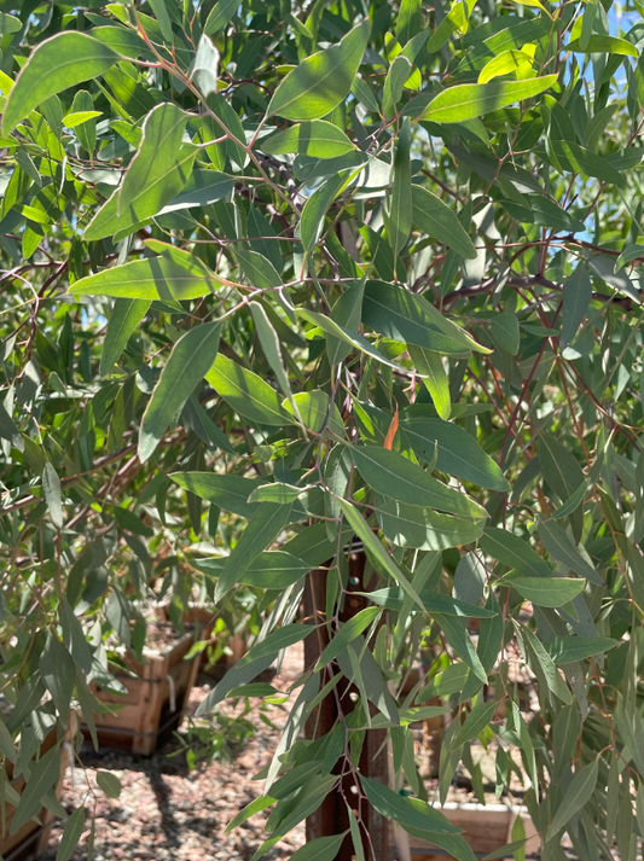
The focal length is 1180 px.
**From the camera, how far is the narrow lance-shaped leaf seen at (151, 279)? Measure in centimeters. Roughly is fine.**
I'd say 85 cm.

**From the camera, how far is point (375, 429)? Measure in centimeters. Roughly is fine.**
I'd say 97 cm.

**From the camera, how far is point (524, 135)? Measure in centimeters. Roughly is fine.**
I'd say 116 cm.

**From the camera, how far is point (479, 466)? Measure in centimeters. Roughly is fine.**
I'd say 92 cm.

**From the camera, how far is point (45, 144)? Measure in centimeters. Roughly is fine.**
I'd say 108 cm.

